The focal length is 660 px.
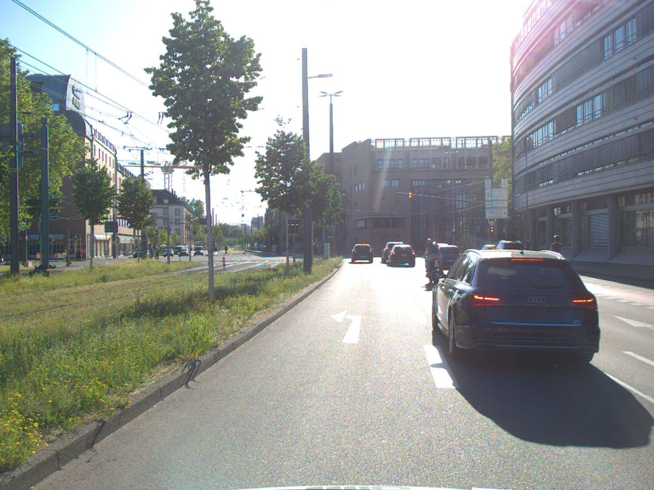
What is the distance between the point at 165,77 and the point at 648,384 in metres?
9.95

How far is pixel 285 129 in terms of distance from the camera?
1003 inches

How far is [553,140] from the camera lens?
50.7 m

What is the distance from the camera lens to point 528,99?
5819 cm

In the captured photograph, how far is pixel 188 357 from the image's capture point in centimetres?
806

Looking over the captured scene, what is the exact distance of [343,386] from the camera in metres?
7.19

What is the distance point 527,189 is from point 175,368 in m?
53.5

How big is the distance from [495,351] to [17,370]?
5.38 meters

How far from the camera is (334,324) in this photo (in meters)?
12.8

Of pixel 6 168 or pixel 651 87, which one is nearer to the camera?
pixel 6 168

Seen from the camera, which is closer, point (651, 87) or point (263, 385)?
point (263, 385)

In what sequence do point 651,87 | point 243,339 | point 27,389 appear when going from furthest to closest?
1. point 651,87
2. point 243,339
3. point 27,389

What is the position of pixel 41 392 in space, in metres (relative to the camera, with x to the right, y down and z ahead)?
(-2.68, 1.32, 6.17)

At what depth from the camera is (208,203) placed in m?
13.7

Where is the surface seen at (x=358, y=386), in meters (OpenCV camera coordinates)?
(0.34, 1.46, 7.18)

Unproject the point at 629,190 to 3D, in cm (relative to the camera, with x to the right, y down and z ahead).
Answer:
(1779, -309, 3891)

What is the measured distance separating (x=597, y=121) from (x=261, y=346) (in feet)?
125

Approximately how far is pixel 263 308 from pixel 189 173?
124 inches

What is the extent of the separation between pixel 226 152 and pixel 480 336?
7.68 meters

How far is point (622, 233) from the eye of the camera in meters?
42.1

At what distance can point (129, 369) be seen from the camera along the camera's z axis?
6722 mm

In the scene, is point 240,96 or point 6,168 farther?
point 6,168

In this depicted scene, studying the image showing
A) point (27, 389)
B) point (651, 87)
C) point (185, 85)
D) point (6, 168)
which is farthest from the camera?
point (651, 87)
